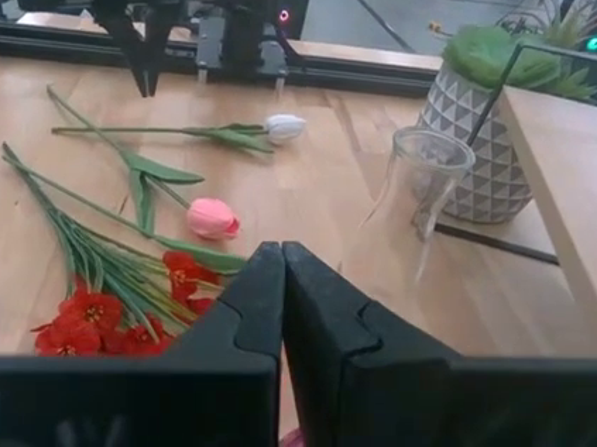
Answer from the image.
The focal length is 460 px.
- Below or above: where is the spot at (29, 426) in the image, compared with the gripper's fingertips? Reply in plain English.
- In the image, the spot at (29, 426) is below the gripper's fingertips.
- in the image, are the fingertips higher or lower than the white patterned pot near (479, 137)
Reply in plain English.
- In the image, the fingertips appear lower than the white patterned pot near (479, 137).
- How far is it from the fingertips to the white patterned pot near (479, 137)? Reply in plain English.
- From the end effector fingertips to the white patterned pot near (479, 137) it is 35.8 cm.
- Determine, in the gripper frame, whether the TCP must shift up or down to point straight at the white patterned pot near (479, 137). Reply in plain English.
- For pointing at the white patterned pot near (479, 137), the required vertical shift in gripper coordinates is down.
